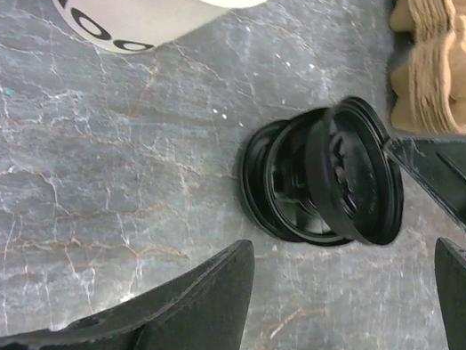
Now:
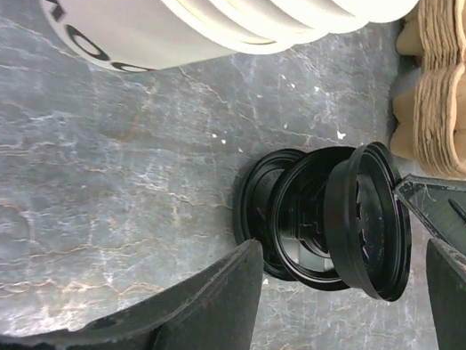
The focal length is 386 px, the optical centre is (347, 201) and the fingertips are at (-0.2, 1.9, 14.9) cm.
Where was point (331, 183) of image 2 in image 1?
[311, 139]
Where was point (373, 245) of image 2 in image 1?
[363, 198]
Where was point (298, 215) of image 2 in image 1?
[291, 177]
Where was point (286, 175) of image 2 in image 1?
[276, 139]
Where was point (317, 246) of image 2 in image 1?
[312, 206]
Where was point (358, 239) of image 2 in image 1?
[341, 191]
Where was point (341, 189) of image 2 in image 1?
[318, 141]
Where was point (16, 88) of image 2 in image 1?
[34, 70]
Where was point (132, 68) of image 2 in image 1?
[132, 45]
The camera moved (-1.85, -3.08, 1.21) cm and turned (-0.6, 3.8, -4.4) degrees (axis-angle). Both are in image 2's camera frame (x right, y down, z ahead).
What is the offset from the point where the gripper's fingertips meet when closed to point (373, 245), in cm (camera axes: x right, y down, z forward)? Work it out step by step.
Match in image 1: (363, 198)
Lens distortion: small
With the camera's turn undone = (363, 198) rotated by (0.6, -3.8, 4.4) degrees = (338, 194)
Disparity in y = 194 - 245 = -51 px
Pixels from centre = 194 - 201 = -7 px
Depth = (focal length * move down - pixels from centre * move ahead) / disparity = (386 * (-3.08) - (-7) * 1.21) / (-51) = (-1188.88 - (-8.47)) / (-51) = -1180.41 / (-51) = 23.1 cm
Right of the camera = (x - centre x) * depth / focal length = (373 - 347) * 23.1 / 386 = 1.6 cm
Down from the camera = (y - centre y) * depth / focal length = (245 - 201) * 23.1 / 386 = 2.6 cm
From the fingertips = (right, down, depth) - fingertips = (1.6, 2.6, 23.1) - (-0.2, 1.9, 14.9) = (1.8, 0.7, 8.2) cm
Would closing now pinch that exact spot? no
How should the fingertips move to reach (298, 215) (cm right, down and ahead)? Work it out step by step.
Match in image 1: (291, 177)
Lens distortion: small
With the camera's turn undone = (291, 177) rotated by (0.6, -3.8, 4.4) degrees = (267, 167)
Disparity in y = 167 - 215 = -48 px
Pixels from centre = 167 - 201 = -34 px
Depth = (focal length * move down - pixels from centre * move ahead) / disparity = (386 * (-3.08) - (-34) * 1.21) / (-48) = (-1188.88 - (-41.14)) / (-48) = -1147.74 / (-48) = 23.9 cm
Right of the camera = (x - centre x) * depth / focal length = (298 - 347) * 23.9 / 386 = -3.0 cm
Down from the camera = (y - centre y) * depth / focal length = (215 - 201) * 23.9 / 386 = 0.9 cm
From the fingertips = (right, down, depth) - fingertips = (-3.0, 0.9, 23.9) - (-0.2, 1.9, 14.9) = (-2.8, -1.0, 9.0) cm
Would closing now pinch that exact spot? no
